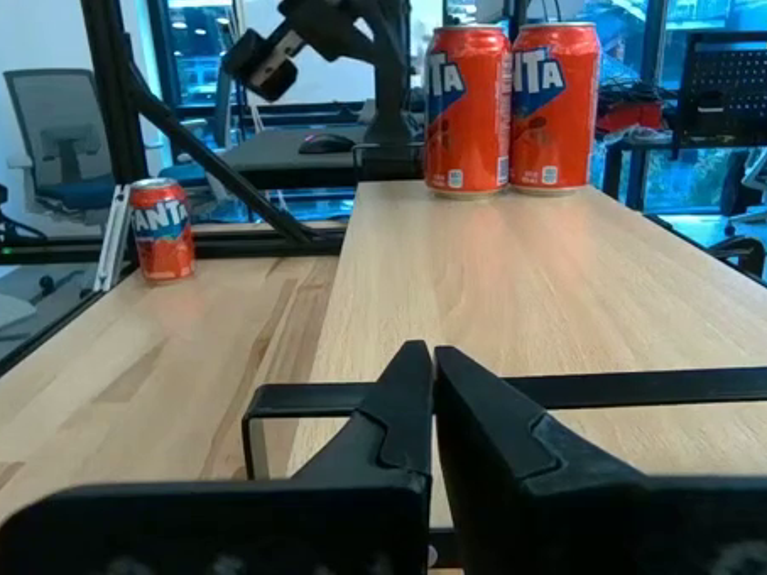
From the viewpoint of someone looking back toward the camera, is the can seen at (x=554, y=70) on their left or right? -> Left.
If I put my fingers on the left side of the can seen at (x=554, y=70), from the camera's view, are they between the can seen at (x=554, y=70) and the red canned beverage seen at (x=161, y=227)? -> Yes.
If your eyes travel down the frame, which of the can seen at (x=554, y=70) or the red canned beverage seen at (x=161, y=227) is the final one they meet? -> The red canned beverage.
